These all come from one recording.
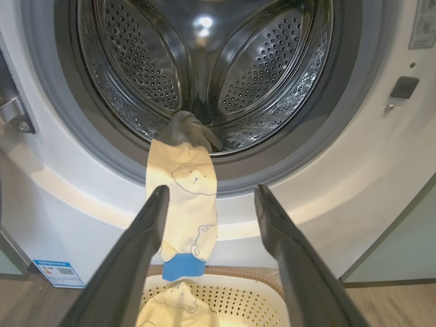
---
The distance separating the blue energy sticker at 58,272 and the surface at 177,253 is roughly 11.0 inches.
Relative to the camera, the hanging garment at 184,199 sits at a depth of 12.0 inches.
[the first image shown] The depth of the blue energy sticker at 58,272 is 16.7 inches.
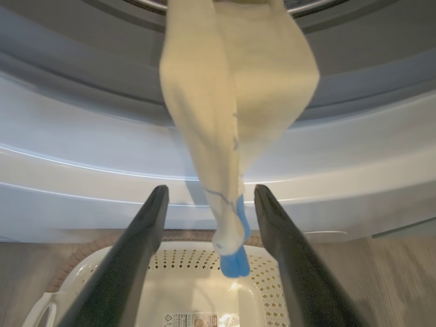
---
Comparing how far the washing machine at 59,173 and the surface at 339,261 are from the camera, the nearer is the washing machine at 59,173.
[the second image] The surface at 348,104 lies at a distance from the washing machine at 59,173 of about 7.6 inches.
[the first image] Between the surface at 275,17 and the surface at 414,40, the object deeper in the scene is the surface at 275,17.
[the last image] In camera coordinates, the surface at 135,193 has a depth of 7.0 inches.
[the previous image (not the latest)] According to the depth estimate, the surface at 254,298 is 16.9 inches from the camera.
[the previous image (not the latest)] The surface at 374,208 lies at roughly 12.6 inches from the camera.
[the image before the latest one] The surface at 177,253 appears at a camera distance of 13.4 inches.
